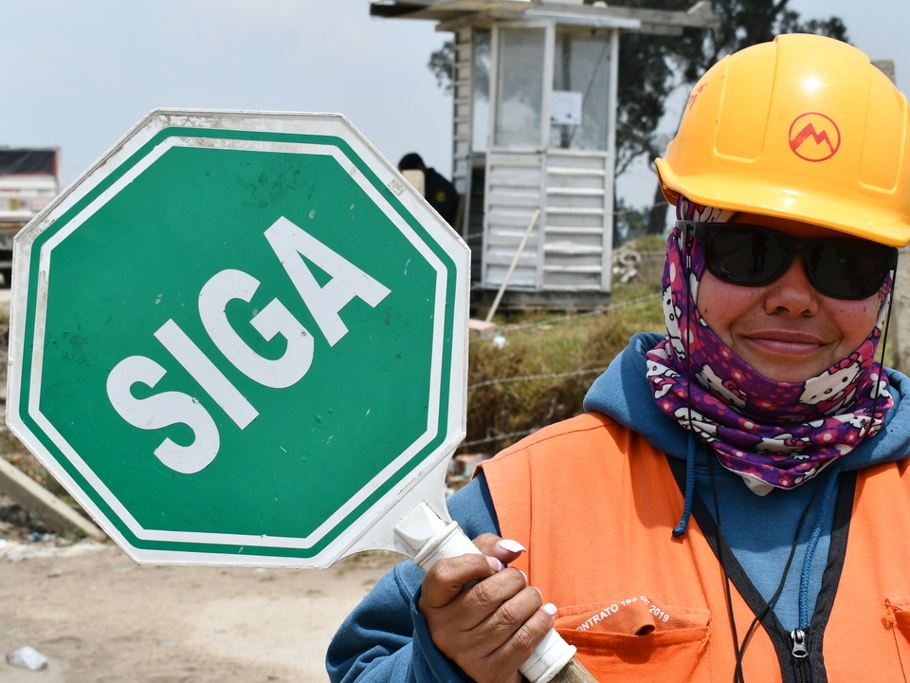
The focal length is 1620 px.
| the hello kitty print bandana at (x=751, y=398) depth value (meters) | 1.46 |
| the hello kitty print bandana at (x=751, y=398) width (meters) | 0.22 |
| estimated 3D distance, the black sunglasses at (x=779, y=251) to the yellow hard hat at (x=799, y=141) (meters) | 0.10 |
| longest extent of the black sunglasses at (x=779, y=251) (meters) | 0.19 |
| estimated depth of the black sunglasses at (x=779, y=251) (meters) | 1.42 |
